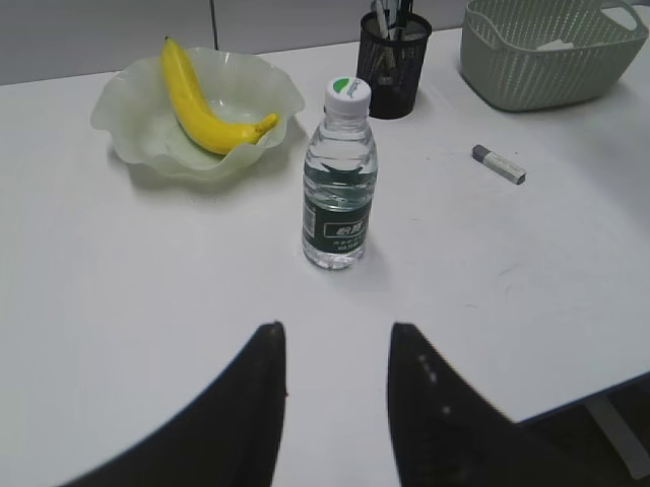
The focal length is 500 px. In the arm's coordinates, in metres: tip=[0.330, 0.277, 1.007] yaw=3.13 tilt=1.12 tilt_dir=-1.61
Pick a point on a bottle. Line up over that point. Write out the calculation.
Bottle: at (340, 182)
Where the gripper would land: below the image
Error right in the image: about 0.016 m
Error up in the image: about 0.219 m
Image right, in the arm's axes = (cos(yaw), sin(yaw)) = (cos(3.13), sin(3.13)) = (-1.000, 0.012)
Image up, in the arm's axes = (-sin(yaw), cos(yaw)) = (-0.012, -1.000)
Move = error right * image right + error up * image up = 0.016 * (-1.000, 0.012) + 0.219 * (-0.012, -1.000) = (-0.019, -0.219) m
Goal = tip + move = (0.330, 0.277) + (-0.019, -0.219) = (0.311, 0.058) m
Length of the move = sqrt((-0.019)^2 + (-0.219)^2) = 0.220 m
Lined up to begin with (within 0.02 m)? 0.220 >= 0.02, so no
